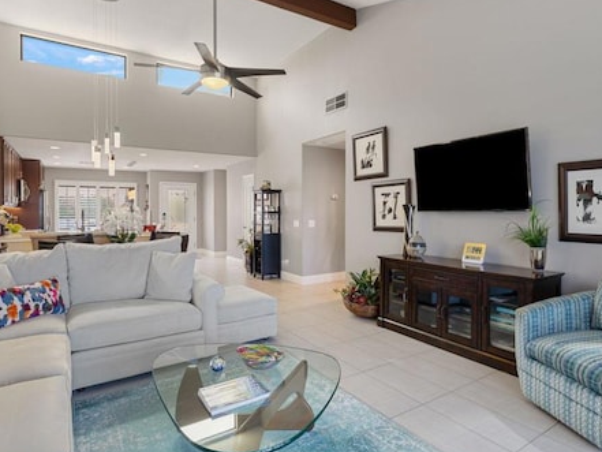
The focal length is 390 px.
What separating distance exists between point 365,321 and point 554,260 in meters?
2.09

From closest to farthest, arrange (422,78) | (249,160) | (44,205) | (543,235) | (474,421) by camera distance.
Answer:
(474,421) → (543,235) → (422,78) → (249,160) → (44,205)

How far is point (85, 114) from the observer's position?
636 centimetres

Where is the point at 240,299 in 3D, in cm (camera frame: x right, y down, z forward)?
(-54, 66, 358)

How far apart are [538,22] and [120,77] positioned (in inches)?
243

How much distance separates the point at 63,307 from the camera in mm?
3169

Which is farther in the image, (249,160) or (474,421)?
(249,160)

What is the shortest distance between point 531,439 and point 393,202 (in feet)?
9.78

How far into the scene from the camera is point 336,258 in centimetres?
691

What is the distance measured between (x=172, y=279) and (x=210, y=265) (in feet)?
18.0

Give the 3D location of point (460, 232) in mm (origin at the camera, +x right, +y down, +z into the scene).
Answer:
(1669, 66, 3931)

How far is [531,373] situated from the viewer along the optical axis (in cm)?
242

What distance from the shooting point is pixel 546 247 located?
3.14m

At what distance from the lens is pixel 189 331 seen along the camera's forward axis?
322 centimetres

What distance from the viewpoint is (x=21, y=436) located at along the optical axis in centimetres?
147

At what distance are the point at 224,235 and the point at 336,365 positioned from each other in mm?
8160

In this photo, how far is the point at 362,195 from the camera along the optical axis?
207 inches

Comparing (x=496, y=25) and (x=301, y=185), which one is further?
(x=301, y=185)

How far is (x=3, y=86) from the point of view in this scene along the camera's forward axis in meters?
5.81

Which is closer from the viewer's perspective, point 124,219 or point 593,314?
point 593,314

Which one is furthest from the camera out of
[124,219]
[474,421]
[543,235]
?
[124,219]

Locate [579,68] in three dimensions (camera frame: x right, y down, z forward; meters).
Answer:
(2.21, -1.25, 2.89)

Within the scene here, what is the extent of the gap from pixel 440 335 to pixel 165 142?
18.5 feet
